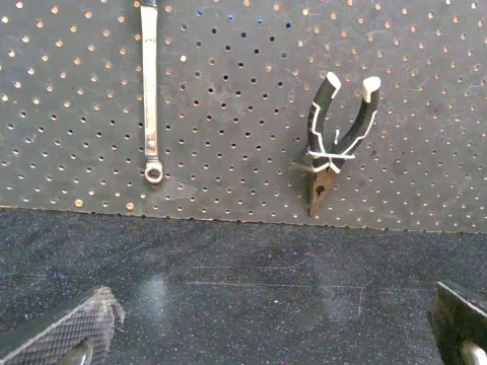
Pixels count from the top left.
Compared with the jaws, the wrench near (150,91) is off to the left.
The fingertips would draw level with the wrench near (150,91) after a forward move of 22.5 centimeters.
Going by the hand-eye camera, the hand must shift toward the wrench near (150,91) up.
